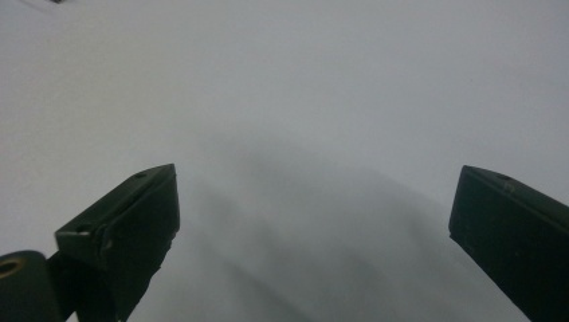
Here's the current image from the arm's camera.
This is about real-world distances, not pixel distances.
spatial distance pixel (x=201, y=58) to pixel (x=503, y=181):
18.0 centimeters
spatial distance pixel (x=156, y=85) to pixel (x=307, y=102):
9.5 centimeters
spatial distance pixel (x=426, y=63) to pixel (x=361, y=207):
12.0 centimeters
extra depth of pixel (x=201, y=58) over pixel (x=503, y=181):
11.9 centimeters
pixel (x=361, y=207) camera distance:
13.8 centimeters
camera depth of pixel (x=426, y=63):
19.6 centimeters
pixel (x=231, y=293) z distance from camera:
11.7 centimeters
